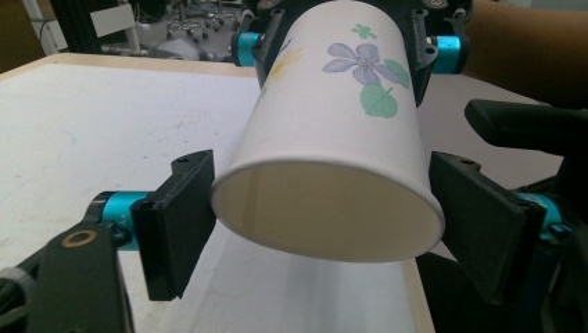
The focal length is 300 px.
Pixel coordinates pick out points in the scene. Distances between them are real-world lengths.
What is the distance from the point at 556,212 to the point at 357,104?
57 millimetres

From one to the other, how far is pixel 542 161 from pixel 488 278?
5.343 feet

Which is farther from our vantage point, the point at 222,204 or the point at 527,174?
the point at 527,174

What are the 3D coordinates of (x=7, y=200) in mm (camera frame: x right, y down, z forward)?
(-222, 27, 232)

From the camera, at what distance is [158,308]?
16.9cm

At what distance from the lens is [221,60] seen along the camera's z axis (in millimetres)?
1902

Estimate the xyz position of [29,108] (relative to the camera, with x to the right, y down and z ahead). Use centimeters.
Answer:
(-31.1, -6.7, 35.1)

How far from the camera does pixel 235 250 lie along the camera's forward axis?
204 mm

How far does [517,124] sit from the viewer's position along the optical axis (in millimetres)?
318

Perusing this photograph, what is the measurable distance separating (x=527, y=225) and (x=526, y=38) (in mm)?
293

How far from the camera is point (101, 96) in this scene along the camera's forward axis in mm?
387

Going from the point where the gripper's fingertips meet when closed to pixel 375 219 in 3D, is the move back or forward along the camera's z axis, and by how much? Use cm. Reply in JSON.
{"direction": "back", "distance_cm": 2.9}

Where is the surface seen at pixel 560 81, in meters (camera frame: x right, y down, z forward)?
(0.255, -0.081, 0.285)

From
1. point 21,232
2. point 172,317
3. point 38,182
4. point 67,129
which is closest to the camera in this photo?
point 172,317

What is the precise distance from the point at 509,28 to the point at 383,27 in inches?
9.40

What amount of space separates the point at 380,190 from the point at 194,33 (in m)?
3.299

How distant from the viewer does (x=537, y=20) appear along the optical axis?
0.272m

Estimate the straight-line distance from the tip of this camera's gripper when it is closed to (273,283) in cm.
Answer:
9.9

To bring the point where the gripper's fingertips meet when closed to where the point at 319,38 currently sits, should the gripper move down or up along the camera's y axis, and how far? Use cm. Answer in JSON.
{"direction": "up", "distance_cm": 4.8}

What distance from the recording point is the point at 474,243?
7.8cm

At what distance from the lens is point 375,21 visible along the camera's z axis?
104mm

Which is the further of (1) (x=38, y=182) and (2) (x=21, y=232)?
(1) (x=38, y=182)

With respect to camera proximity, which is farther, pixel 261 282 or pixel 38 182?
pixel 38 182

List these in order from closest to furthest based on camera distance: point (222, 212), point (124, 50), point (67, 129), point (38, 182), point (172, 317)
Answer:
1. point (222, 212)
2. point (172, 317)
3. point (38, 182)
4. point (67, 129)
5. point (124, 50)

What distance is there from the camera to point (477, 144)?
1412mm

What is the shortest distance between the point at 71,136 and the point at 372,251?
334mm

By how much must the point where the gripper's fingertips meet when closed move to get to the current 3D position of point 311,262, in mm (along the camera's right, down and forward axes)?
(2, 56, 85)
